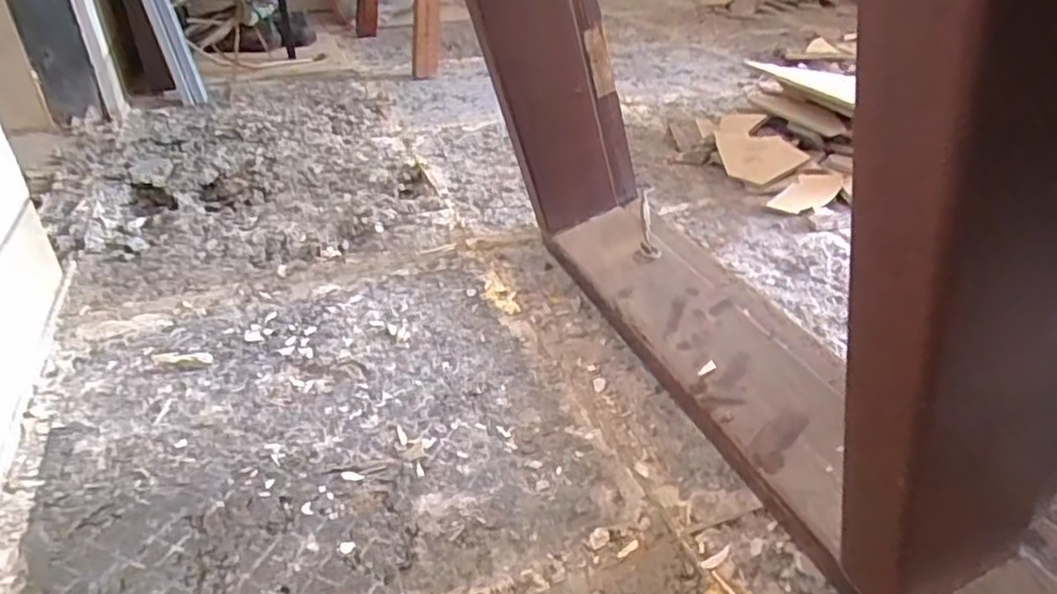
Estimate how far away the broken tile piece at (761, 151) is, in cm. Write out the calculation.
Edge pixels: (718, 155), (809, 155)
Physical size ~ 15.3 cm
Size in the image = 809 - 718 = 91 px
Focal length ~ 660 px
Distance = focal length * physical size / size in the image = 660 * 15.3 / 91 = 111.0 cm
